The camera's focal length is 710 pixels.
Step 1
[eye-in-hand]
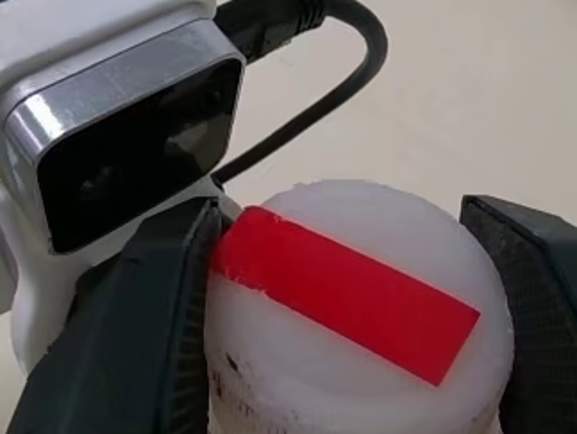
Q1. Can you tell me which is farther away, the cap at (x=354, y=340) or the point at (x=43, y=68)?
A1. The point at (x=43, y=68).

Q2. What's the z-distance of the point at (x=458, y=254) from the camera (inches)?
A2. 3.5 inches.

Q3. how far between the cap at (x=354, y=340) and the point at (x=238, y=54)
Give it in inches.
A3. 2.4 inches.

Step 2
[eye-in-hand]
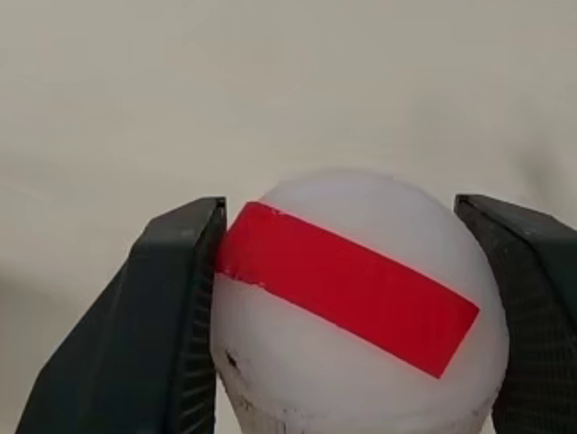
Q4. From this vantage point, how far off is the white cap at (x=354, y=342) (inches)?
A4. 2.9 inches.

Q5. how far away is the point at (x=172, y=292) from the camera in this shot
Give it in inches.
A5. 2.9 inches.

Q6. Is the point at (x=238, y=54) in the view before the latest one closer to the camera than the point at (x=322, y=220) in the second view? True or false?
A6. False.

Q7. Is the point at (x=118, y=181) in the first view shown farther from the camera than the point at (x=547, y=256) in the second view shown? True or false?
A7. True.

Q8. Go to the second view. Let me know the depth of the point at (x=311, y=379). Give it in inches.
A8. 2.9 inches.

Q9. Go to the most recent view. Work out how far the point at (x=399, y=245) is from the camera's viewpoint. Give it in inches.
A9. 3.1 inches.

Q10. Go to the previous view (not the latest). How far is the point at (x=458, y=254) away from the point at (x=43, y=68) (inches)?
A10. 2.8 inches.

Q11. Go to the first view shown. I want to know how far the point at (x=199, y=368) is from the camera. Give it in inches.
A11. 3.1 inches.

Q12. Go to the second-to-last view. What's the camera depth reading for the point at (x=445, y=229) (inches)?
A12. 3.6 inches.

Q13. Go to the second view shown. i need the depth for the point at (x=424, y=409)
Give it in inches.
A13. 2.8 inches.

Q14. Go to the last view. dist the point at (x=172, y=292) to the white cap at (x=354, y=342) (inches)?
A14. 0.8 inches.

